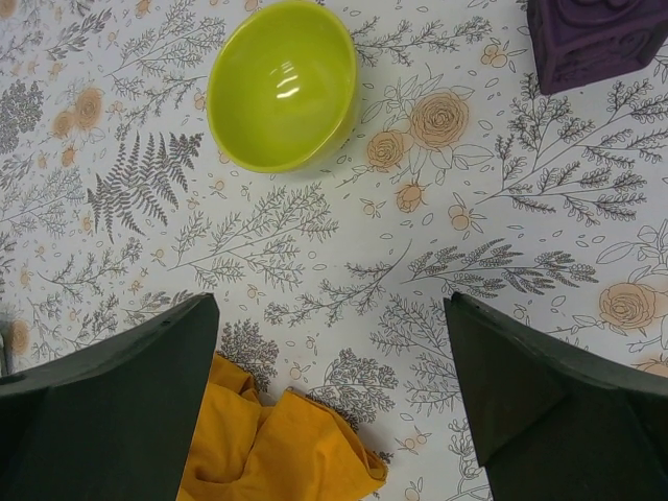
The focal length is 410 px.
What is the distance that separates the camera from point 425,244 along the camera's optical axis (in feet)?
0.90

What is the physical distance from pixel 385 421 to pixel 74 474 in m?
0.23

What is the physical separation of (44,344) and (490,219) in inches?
18.10

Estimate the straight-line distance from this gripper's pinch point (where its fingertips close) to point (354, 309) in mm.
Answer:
145

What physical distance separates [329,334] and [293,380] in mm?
47

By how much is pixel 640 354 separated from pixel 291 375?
0.22 meters

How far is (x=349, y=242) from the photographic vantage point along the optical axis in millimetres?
296

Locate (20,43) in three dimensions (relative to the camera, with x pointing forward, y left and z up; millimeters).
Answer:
(476, 371, 250)

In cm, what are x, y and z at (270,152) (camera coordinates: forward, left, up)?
(29.8, 4.7, 7.5)

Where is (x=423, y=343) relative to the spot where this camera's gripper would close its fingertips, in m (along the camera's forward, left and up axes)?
(0.121, -0.060, -0.041)

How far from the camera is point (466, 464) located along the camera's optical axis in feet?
0.84

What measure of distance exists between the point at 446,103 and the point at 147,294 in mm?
300

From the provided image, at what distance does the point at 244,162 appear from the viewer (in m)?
0.27

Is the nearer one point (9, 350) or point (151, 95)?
point (151, 95)

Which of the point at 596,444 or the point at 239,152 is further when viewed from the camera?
the point at 239,152

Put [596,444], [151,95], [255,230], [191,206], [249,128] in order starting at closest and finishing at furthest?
1. [596,444]
2. [249,128]
3. [255,230]
4. [191,206]
5. [151,95]

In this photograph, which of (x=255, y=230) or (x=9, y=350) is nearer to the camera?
(x=255, y=230)

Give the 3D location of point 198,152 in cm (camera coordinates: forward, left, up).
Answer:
(35.7, 12.0, 9.0)

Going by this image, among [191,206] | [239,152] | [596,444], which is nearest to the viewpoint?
[596,444]

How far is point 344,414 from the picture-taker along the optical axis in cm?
29.0

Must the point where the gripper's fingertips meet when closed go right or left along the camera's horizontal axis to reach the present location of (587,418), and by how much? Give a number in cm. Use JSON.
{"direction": "right", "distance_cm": 4.1}

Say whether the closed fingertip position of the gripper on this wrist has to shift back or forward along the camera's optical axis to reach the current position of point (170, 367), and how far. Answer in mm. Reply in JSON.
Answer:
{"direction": "back", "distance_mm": 39}

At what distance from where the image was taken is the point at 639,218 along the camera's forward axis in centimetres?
22.6

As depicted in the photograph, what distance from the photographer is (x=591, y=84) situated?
0.24 metres

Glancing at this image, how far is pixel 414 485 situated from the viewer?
0.27 metres

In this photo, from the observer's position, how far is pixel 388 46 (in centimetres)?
29.1

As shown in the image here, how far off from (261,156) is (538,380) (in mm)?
249
